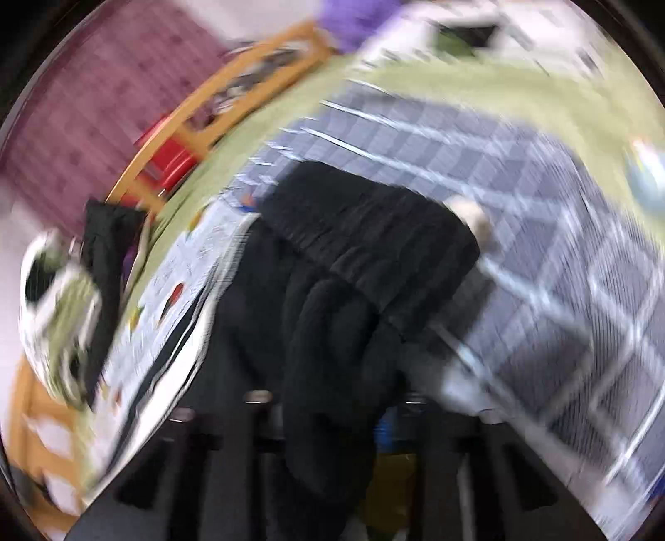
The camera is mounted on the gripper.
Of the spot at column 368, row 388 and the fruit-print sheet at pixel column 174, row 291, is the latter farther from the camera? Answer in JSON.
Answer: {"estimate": true}
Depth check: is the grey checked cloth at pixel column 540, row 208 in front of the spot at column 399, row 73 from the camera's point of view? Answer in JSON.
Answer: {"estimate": true}
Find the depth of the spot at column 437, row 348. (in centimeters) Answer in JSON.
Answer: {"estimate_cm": 10.9}
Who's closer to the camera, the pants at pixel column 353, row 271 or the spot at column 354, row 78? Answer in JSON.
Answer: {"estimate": "pants at pixel column 353, row 271"}
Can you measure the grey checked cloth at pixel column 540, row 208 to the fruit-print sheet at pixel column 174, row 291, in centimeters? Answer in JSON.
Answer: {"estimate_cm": 42.3}
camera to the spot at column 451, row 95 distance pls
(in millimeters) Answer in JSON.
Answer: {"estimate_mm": 229}
